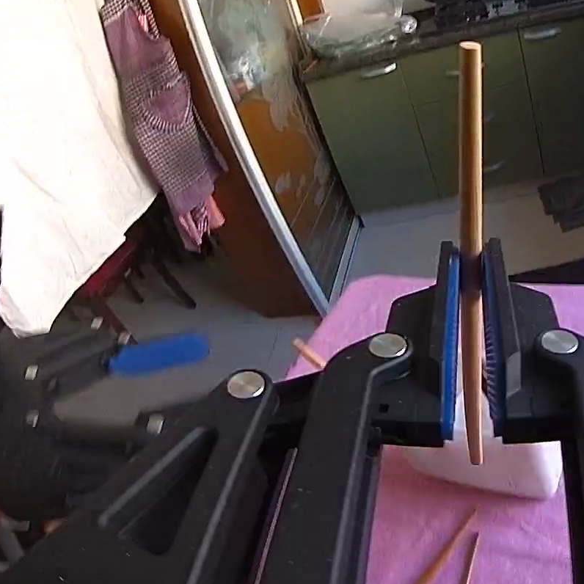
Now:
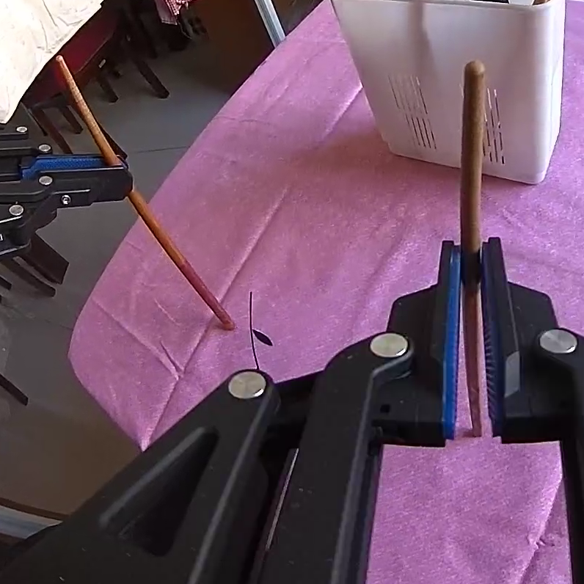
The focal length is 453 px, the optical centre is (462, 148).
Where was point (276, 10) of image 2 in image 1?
[297, 241]
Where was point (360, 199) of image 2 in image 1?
[398, 513]
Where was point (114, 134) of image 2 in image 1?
[143, 338]
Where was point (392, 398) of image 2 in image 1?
on the gripper
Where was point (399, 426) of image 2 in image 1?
on the gripper
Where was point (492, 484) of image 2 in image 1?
out of view
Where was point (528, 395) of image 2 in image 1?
on the gripper
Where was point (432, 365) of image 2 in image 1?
on the gripper
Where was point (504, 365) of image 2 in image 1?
on the gripper
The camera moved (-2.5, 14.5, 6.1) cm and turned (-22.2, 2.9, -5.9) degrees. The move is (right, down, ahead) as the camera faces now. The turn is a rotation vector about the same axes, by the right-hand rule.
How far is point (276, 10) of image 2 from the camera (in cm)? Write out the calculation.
In image 1: (297, 241)
Lens distortion: too large to triangulate
Depth ≈ 138.6 cm
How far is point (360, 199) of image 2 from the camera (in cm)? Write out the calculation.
In image 1: (398, 513)
Lens distortion: too large to triangulate
Depth ≈ 35.0 cm
